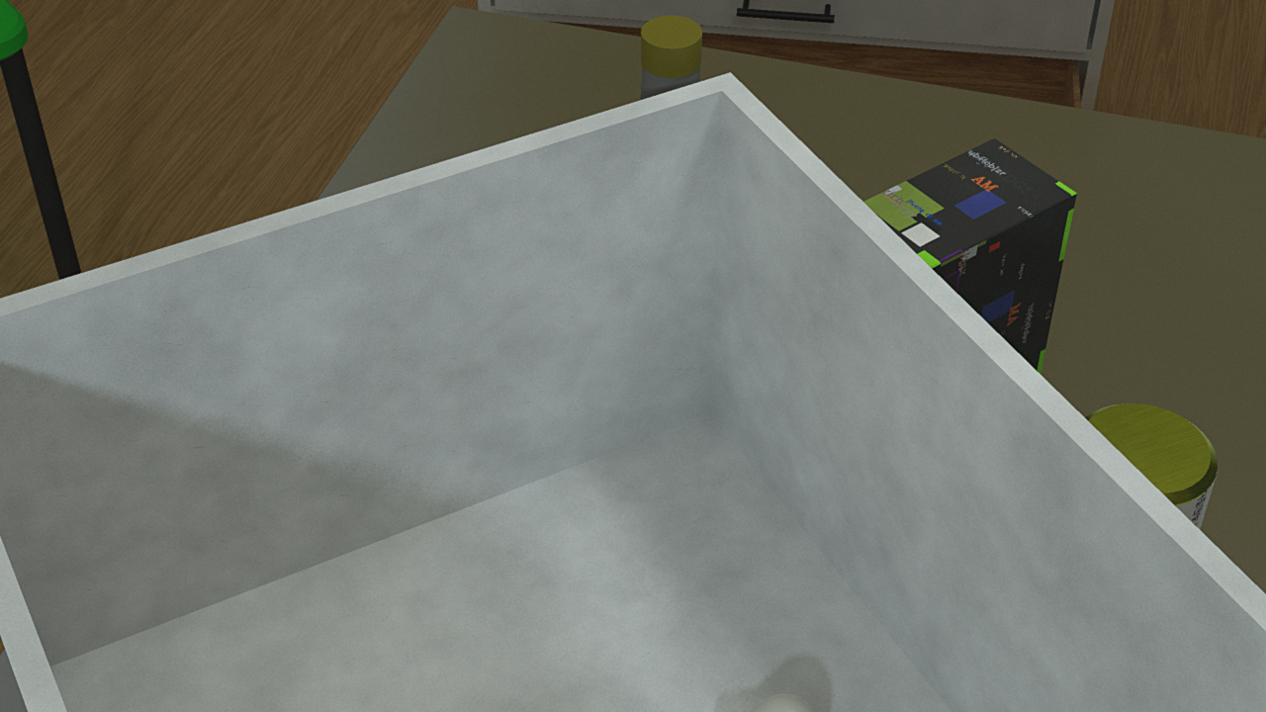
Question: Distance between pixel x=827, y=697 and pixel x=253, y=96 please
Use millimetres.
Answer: about 2054 millimeters

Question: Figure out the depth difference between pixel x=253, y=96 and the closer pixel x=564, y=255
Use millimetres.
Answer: about 1853 millimeters

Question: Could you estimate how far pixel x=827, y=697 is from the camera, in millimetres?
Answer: about 890 millimeters

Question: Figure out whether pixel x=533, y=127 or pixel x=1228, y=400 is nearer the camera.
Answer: pixel x=1228, y=400

